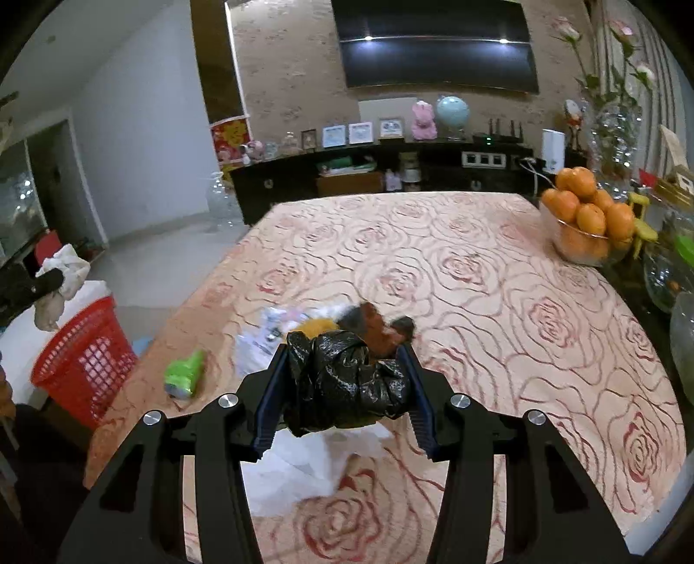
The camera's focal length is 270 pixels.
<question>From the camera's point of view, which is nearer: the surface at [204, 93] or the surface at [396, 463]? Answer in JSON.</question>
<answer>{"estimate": "surface at [396, 463]"}</answer>
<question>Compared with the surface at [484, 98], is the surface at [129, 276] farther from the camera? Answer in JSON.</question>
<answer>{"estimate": true}</answer>
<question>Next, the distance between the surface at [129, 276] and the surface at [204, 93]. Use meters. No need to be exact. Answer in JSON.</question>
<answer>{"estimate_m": 1.5}</answer>
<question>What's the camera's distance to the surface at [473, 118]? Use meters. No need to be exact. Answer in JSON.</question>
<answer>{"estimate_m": 1.3}</answer>
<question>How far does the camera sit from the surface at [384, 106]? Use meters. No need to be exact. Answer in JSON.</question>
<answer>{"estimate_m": 1.4}</answer>
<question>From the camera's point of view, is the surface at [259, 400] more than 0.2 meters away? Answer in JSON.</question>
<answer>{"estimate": false}</answer>
